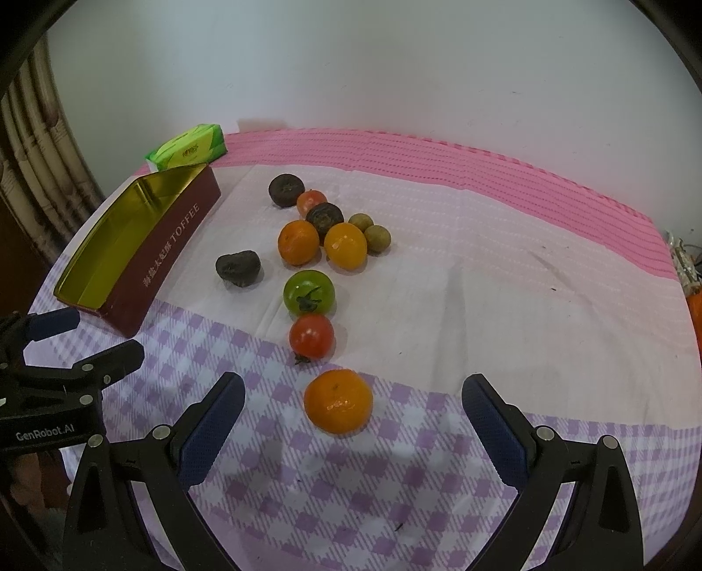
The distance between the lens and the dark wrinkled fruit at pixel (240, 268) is 20.9 cm.
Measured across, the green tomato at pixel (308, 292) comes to 3.7 cm.
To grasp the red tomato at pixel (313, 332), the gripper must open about 3.0 cm.
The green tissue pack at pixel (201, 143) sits 35.7 cm from the camera.
